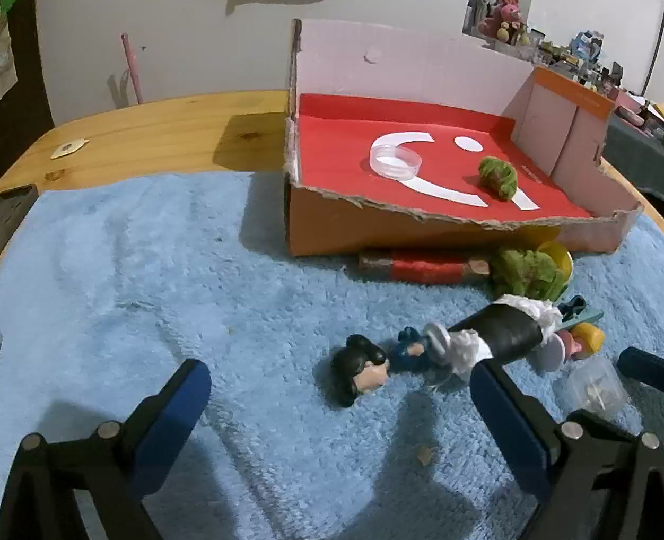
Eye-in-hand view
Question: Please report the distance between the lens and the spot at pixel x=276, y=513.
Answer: 9.2 cm

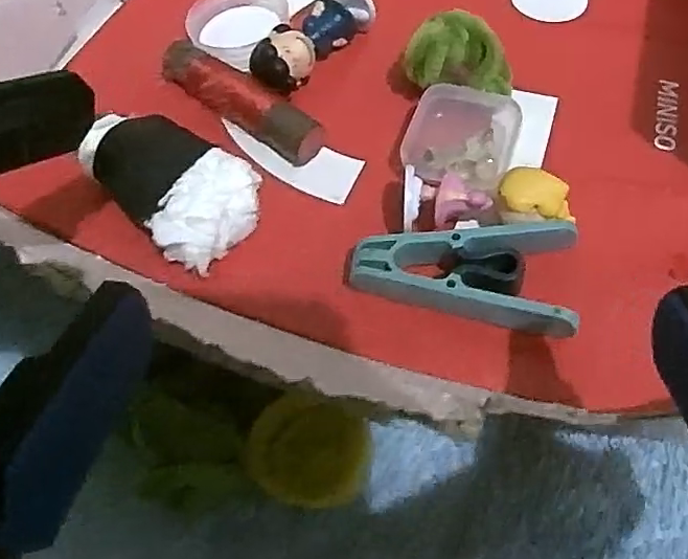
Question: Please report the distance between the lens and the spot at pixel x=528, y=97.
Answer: 21.1 cm

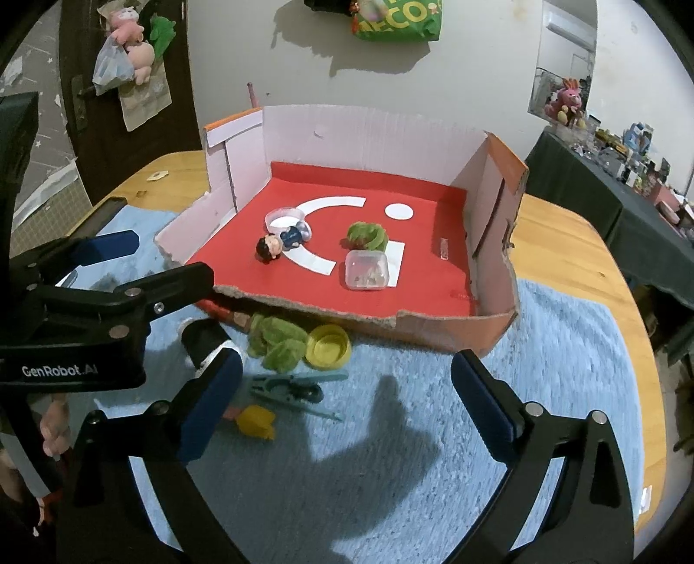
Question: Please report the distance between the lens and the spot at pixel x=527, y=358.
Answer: 16.7 cm

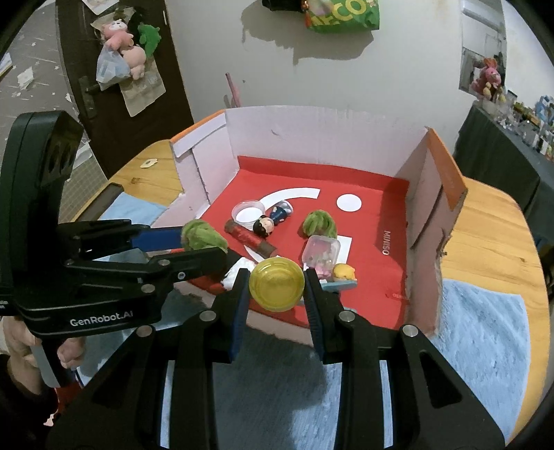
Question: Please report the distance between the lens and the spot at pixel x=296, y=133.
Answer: 26.2 cm

